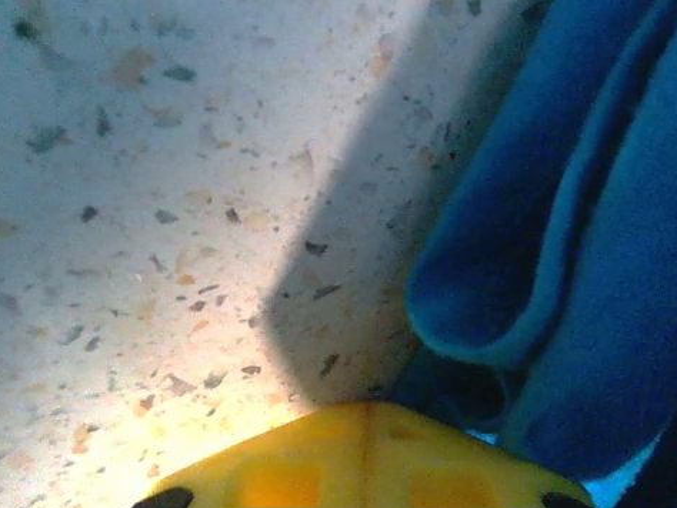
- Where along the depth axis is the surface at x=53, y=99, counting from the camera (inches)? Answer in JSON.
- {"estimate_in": 1.8}
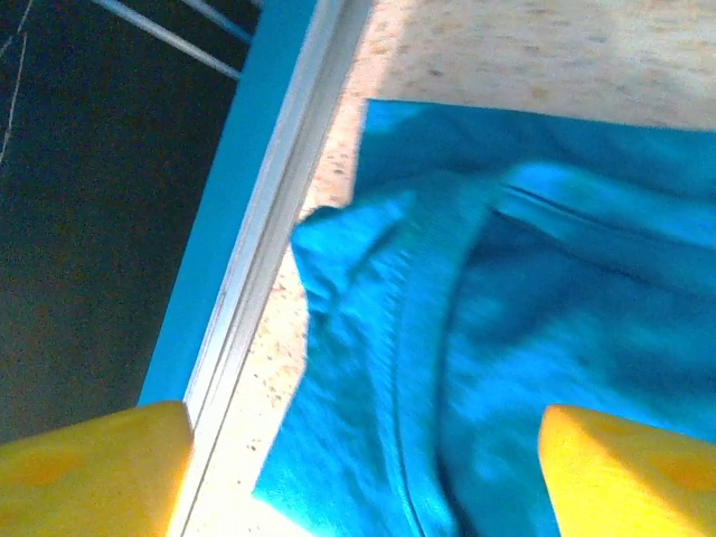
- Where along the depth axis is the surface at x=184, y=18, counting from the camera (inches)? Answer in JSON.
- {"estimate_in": 7.5}
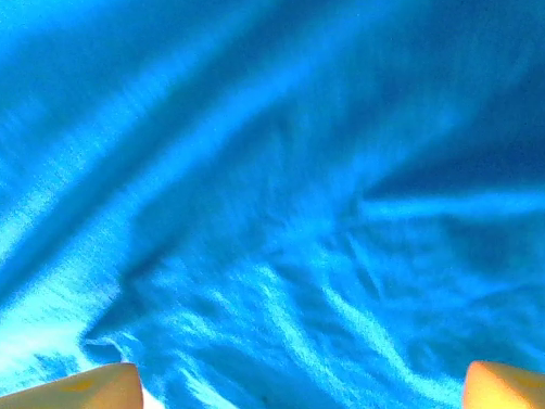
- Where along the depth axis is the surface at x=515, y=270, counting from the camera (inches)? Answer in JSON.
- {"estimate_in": 4.3}
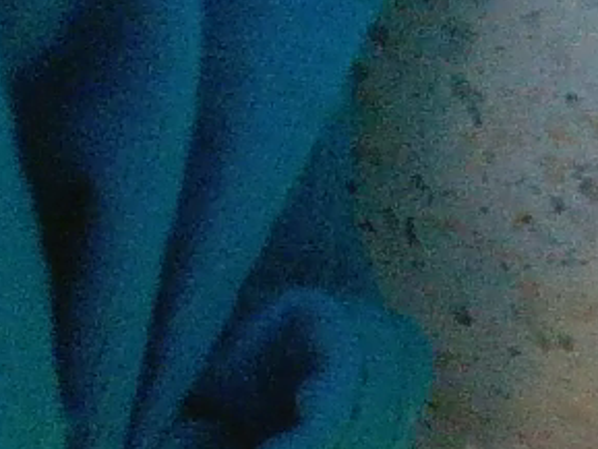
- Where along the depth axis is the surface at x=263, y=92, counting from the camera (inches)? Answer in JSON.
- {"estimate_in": 2.4}
